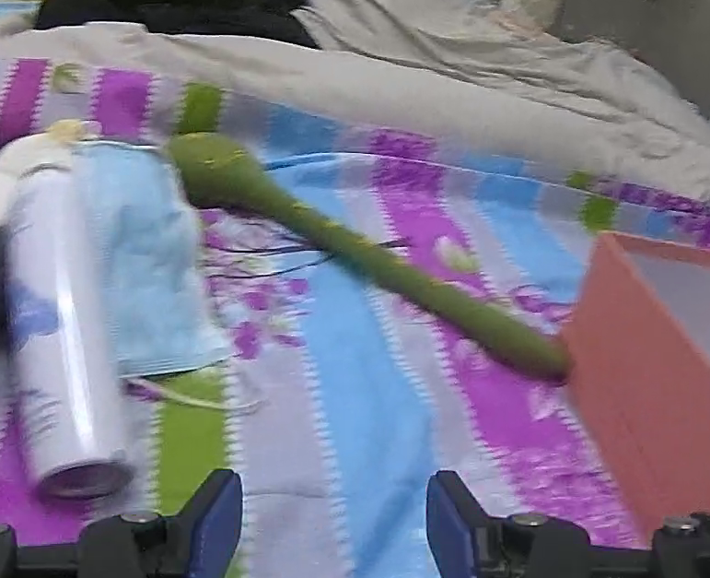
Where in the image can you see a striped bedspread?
(338, 412)
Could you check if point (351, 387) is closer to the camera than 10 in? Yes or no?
no
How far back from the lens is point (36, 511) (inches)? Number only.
13.2
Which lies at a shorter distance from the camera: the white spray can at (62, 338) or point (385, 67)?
white spray can at (62, 338)
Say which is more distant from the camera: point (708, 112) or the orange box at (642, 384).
point (708, 112)
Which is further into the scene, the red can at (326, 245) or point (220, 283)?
not visible
